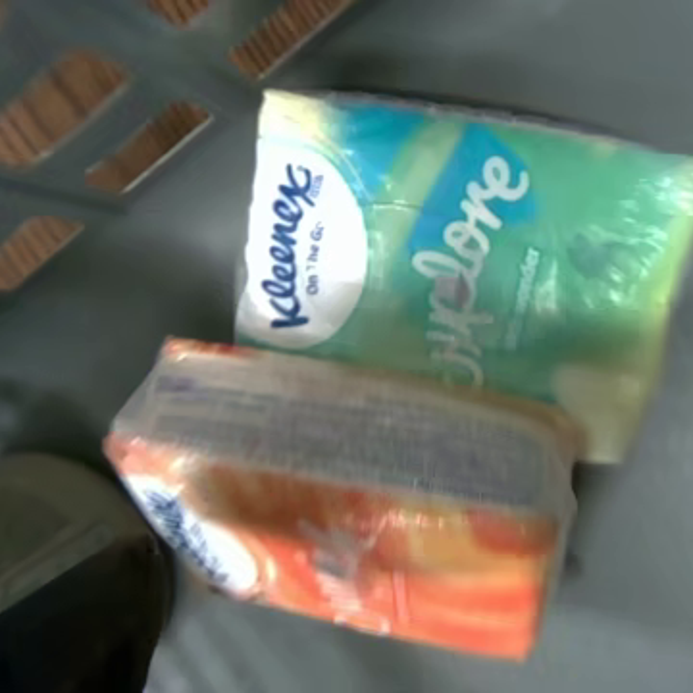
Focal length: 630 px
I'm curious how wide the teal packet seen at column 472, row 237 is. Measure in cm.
4.4 cm

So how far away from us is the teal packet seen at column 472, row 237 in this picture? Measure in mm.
103 mm

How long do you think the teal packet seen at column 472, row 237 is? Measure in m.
0.074 m

